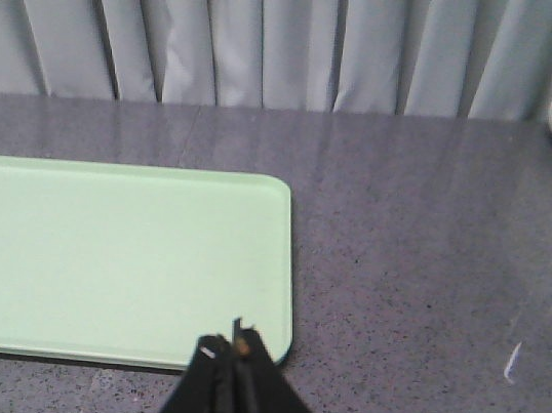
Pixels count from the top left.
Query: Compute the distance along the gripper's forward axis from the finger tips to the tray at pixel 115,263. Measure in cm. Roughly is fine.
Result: 29 cm
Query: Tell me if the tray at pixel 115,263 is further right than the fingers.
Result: no
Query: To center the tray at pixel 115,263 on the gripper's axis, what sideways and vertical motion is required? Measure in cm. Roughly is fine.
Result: 9 cm left, 10 cm down
